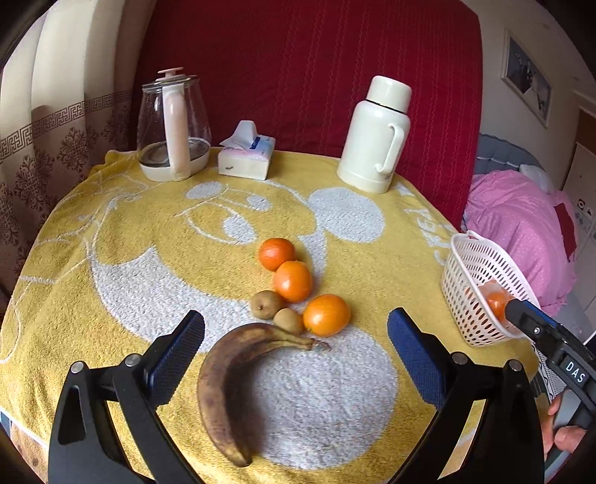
1. Guess how far the point at (246, 89) is from the lens. Give it in millimeters. Roughly is fine.
740
2. The point at (184, 349) — depth? Give it in millimeters. Roughly is fine.
84
3. From where this photo was taken, how far away is the point at (288, 205)? Give it in millimeters. Roughly is fine.
346
